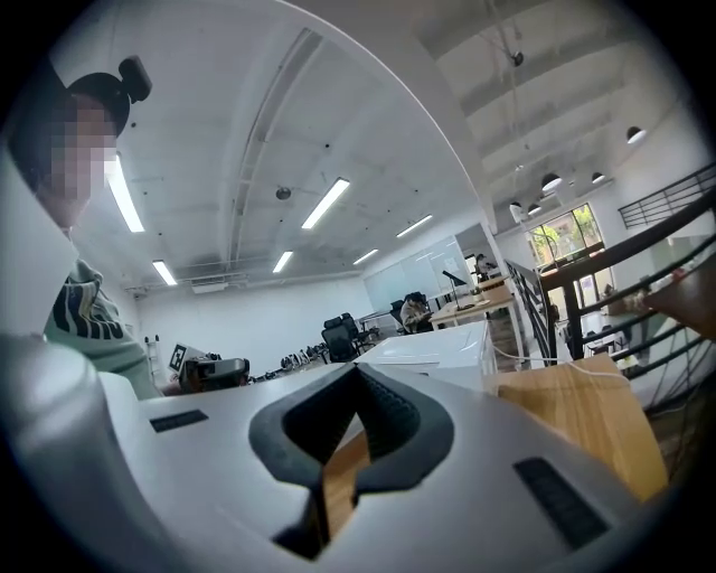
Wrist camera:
Depth estimate for point (440,137), please.
2.42 metres
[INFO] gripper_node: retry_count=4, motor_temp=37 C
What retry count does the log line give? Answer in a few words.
4 retries
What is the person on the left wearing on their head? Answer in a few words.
A dark cap
Relative to the camera, is point (207,224) nearer than the spot located at (442,348)?
No
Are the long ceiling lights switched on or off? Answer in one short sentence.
The long ceiling lights are switched on.
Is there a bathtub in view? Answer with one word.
No
